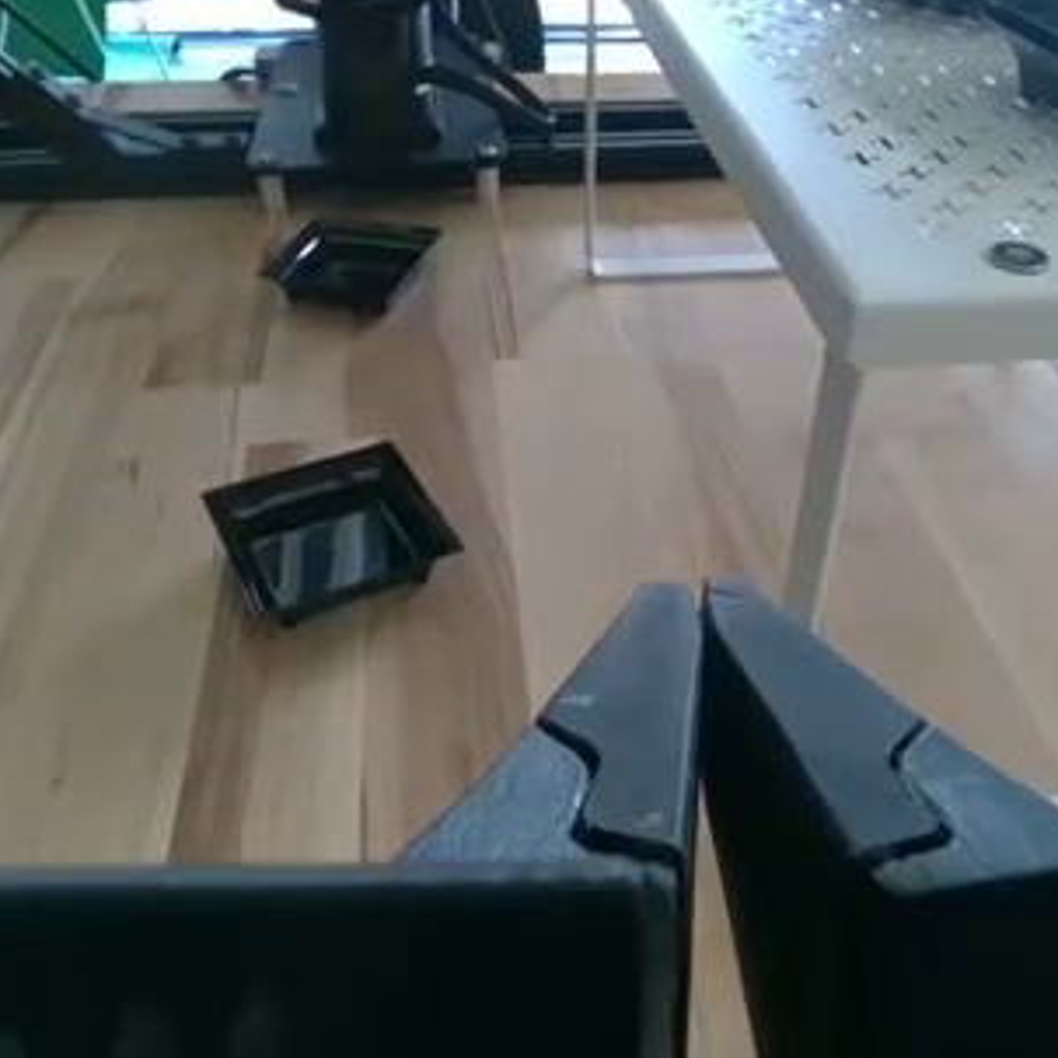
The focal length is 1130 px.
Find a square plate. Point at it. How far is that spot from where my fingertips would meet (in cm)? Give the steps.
Where the fingertips would meet: at (709, 622), depth ≈ 10.9 cm
Square plate: at (340, 535), depth ≈ 34.8 cm
Ahead = object depth - fingertip depth = 34.8 - 10.9 = 23.9 cm
Right of the fingertips ≈ -9.1 cm
Down from the fingertips ≈ 1.4 cm
Straight-line distance = √(ahead² + right² + down²) = √(23.9² + (-9.1)² + 1.4²) = 25.6 cm
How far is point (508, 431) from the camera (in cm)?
40.6
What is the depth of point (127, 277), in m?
0.50
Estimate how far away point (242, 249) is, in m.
0.52
